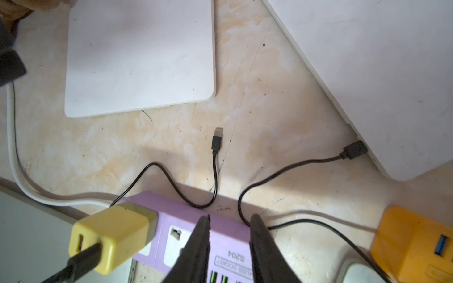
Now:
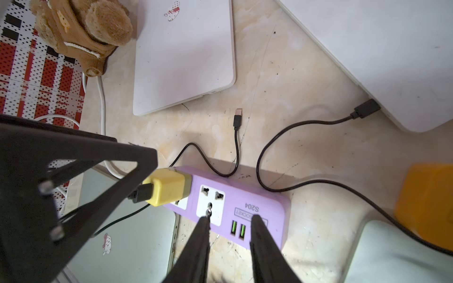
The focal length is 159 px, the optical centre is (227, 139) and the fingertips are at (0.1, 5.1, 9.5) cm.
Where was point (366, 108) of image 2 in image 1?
[355, 150]
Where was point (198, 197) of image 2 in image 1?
[166, 242]
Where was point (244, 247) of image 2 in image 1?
out of view
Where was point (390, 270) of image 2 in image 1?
out of view
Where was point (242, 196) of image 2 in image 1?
[224, 242]
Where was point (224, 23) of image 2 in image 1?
[203, 18]
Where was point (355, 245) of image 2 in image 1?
out of view
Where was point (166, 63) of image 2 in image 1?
[120, 53]
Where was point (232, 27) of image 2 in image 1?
[213, 25]
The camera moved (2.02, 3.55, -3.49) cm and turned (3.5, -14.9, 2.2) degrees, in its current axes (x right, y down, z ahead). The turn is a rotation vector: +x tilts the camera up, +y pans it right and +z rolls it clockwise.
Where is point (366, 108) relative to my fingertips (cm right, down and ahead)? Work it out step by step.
Match in image 1: (355, 150)
Lens distortion: small
Corrected for the turn = (355, 150) rotated by (-3.5, 14.9, -2.2) degrees = (446, 157)
Parallax in x = 446 - 366 = 80 px
Pixels from centre = 446 - 227 = 219 px
Depth = (focal length * move right - pixels from centre * move ahead) / parallax = (159 * 2.02 - 219 * (-3.49)) / 80 = (321.18 - (-764.31)) / 80 = 1085.49 / 80 = 13.6 cm
Right of the camera: about 11.9 cm
Down from the camera: about -2.4 cm
From the fingertips = (right, down, depth) - fingertips = (11.9, -2.4, 13.6) - (0.1, 5.1, 9.5) = (11.8, -7.5, 4.1) cm
Between the fingers? no
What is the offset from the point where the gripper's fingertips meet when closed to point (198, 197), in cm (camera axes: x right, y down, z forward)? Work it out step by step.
Match in image 1: (166, 242)
Lens distortion: small
Corrected for the turn = (166, 242) rotated by (-3.5, 14.9, -2.2) degrees = (213, 251)
Parallax in y = 251 - 197 = 54 px
Pixels from centre = 251 - 139 = 112 px
Depth = (focal length * move down - pixels from centre * move ahead) / parallax = (159 * 3.55 - 112 * (-3.49)) / 54 = (564.45 - (-390.88)) / 54 = 955.33 / 54 = 17.7 cm
Right of the camera: about -3.3 cm
Down from the camera: about 6.1 cm
From the fingertips = (right, down, depth) - fingertips = (-3.3, 6.1, 17.7) - (0.1, 5.1, 9.5) = (-3.4, 1.0, 8.2) cm
Between the fingers? no
